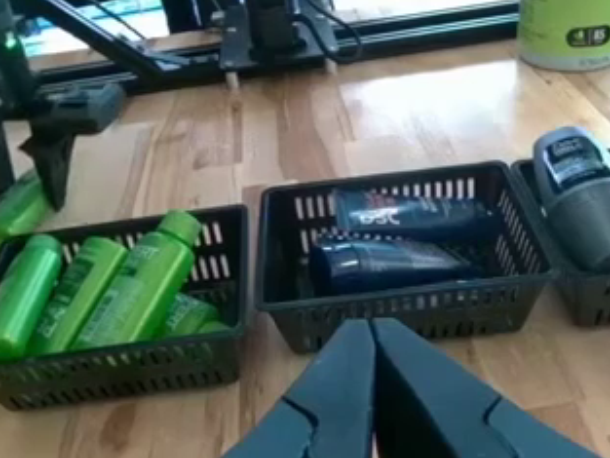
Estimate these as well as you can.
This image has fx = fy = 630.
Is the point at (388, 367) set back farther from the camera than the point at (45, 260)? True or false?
False.

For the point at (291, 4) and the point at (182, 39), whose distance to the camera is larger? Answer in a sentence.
In terms of distance to the camera, between the point at (291, 4) and the point at (182, 39) the larger belongs to the point at (182, 39).

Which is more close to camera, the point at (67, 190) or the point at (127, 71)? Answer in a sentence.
Comparing how far the point at (67, 190) and the point at (127, 71) are from the camera, the nearer is the point at (67, 190).

